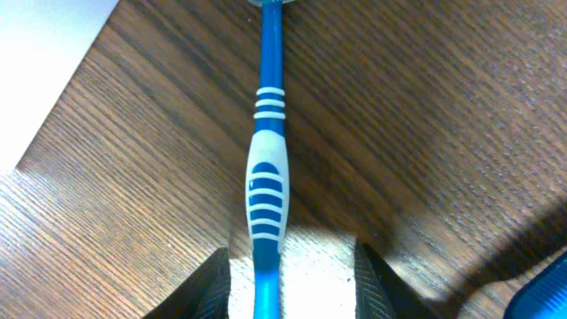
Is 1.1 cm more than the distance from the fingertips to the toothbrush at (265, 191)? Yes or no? No
